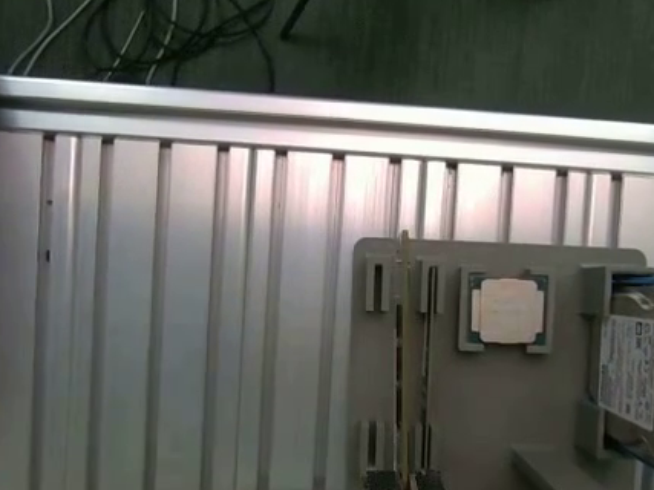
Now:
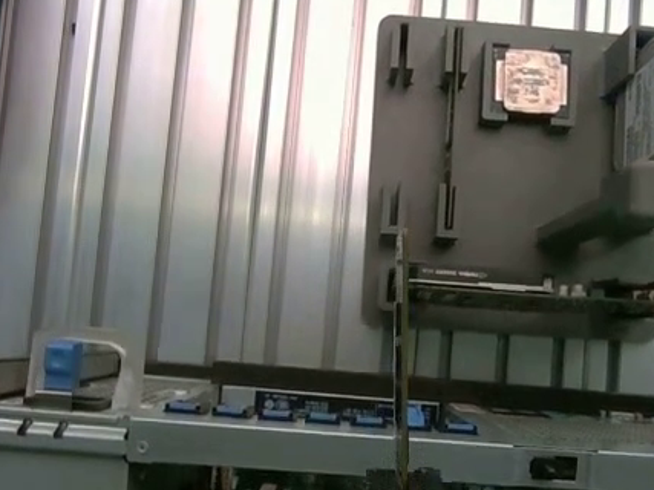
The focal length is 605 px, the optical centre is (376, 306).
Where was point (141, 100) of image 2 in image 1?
[120, 329]
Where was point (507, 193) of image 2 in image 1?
[483, 416]
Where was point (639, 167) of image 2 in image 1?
out of view
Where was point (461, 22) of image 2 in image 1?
[437, 244]
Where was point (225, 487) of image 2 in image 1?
out of view
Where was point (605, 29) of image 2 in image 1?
[584, 241]
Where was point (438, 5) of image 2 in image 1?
[415, 216]
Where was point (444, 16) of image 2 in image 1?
[421, 231]
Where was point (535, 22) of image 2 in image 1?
[513, 236]
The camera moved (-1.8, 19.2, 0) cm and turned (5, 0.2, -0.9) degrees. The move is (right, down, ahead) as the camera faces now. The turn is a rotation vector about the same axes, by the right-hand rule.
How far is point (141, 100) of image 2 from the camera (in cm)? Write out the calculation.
Same point in image 1: (120, 329)
Lens distortion: small
With the camera's turn undone = (120, 329) rotated by (-5, -0.2, 0.9) degrees = (115, 378)
Shift in y = 378 - 100 = 278 px
Pixels from centre = 378 - 306 = 72 px
Depth = (focal length × move down - pixels from centre × move ahead) / shift = (605 × 19.2 - 72 × 0) / 278 = (11616 - 0) / 278 = 11616 / 278 = 41.8 cm
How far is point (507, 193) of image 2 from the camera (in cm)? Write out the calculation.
Same point in image 1: (483, 416)
Lens distortion: small
With the camera's turn undone = (483, 416) rotated by (-5, -0.2, 0.9) degrees = (481, 473)
Shift in y = 473 - 193 = 280 px
Pixels from centre = 473 - 306 = 167 px
Depth = (focal length × move down - pixels from centre × move ahead) / shift = (605 × 19.2 - 167 × 0) / 280 = (11616 - 0) / 280 = 11616 / 280 = 41.5 cm
